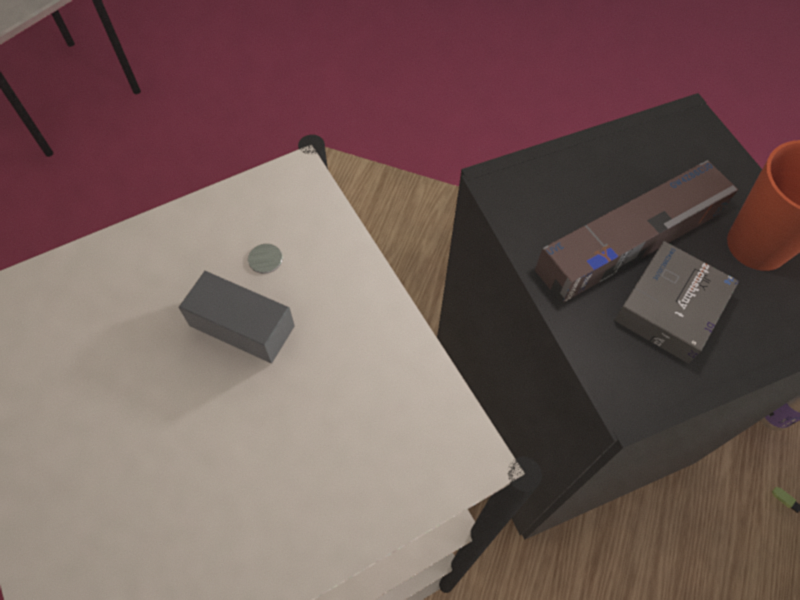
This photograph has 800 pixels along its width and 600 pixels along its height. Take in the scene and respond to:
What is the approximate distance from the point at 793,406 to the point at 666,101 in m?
1.75

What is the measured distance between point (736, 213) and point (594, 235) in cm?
17.5

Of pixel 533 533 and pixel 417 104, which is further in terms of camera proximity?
pixel 417 104

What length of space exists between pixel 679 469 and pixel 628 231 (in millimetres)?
539

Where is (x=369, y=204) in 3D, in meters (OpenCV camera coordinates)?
(-0.056, -0.177, 1.238)

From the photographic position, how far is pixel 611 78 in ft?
8.17

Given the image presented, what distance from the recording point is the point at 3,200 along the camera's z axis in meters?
2.18

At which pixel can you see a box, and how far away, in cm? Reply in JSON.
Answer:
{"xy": [677, 302], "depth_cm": 58.8}

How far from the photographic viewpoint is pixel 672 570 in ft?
3.09

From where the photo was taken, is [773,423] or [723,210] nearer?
[723,210]

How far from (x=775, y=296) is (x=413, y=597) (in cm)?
60.2

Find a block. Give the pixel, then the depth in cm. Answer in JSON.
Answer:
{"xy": [237, 316], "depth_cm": 40.5}

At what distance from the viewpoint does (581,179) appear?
0.69m

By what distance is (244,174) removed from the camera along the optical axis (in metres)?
0.49

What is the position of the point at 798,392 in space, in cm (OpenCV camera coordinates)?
(43.8, 10.2, 73.7)

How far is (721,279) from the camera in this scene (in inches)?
23.63

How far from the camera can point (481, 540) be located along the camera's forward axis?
0.54m

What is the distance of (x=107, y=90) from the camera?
2424 millimetres
